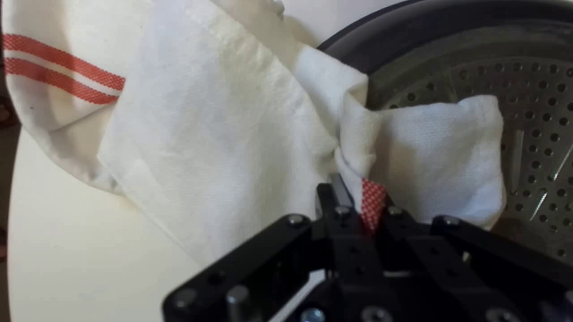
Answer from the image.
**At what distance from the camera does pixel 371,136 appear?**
156 mm

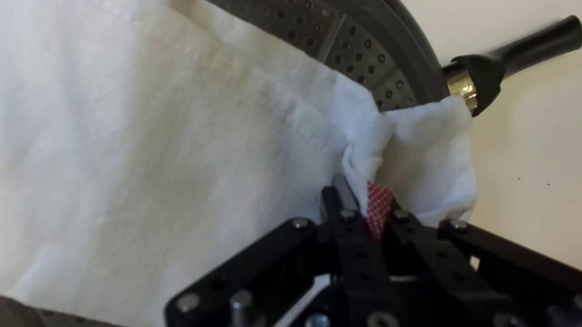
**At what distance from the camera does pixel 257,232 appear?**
172 mm

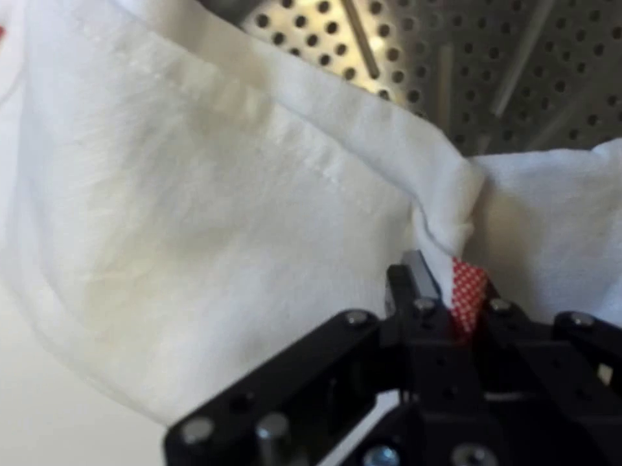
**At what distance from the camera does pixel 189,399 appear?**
172 mm

